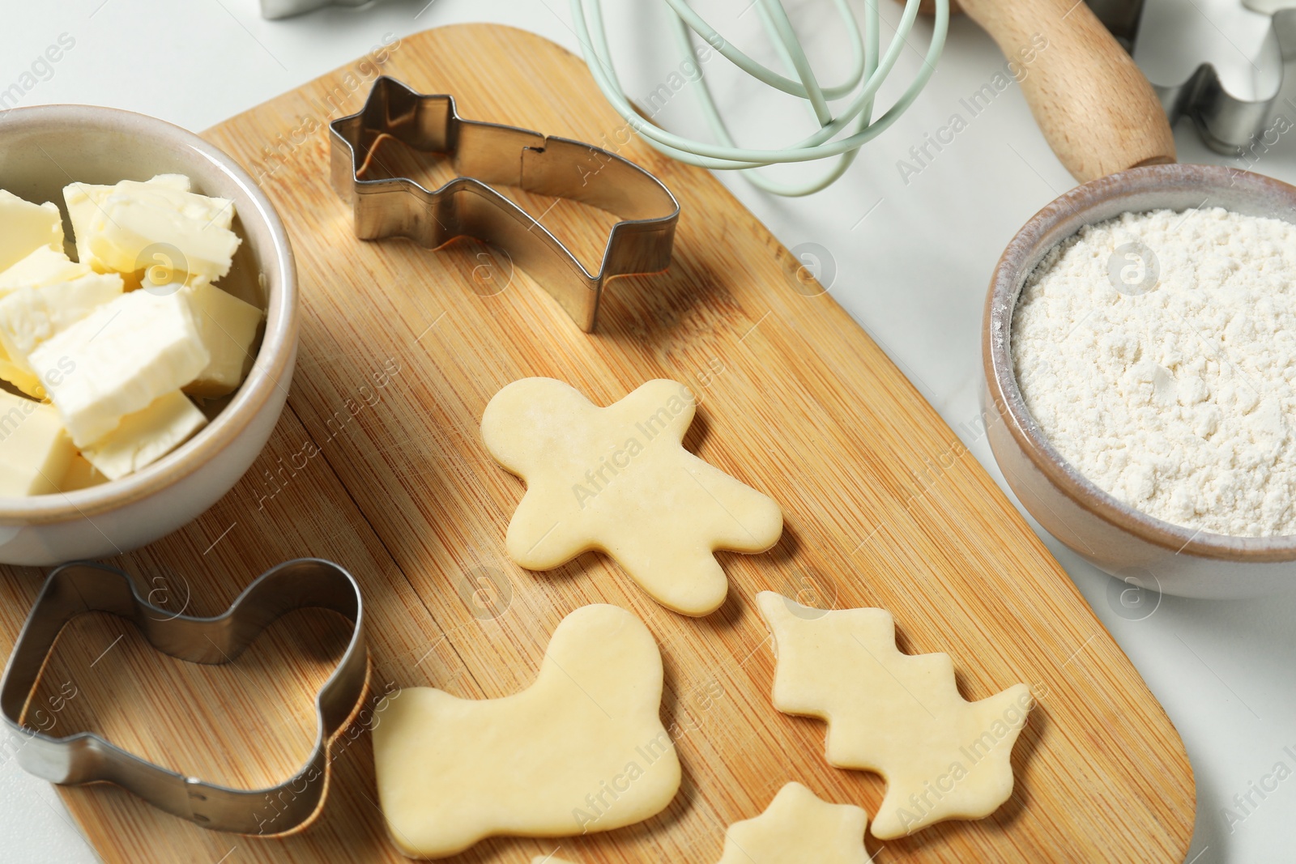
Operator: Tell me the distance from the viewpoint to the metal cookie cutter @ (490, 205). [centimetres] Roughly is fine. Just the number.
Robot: 40
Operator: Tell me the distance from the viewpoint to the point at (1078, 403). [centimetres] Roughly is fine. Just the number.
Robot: 38
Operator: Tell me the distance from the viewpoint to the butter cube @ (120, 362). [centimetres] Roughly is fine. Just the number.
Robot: 34
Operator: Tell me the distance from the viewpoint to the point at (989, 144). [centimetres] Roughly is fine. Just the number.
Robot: 47
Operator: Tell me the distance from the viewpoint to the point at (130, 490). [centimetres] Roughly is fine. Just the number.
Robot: 33
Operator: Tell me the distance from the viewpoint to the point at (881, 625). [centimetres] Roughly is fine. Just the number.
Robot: 38
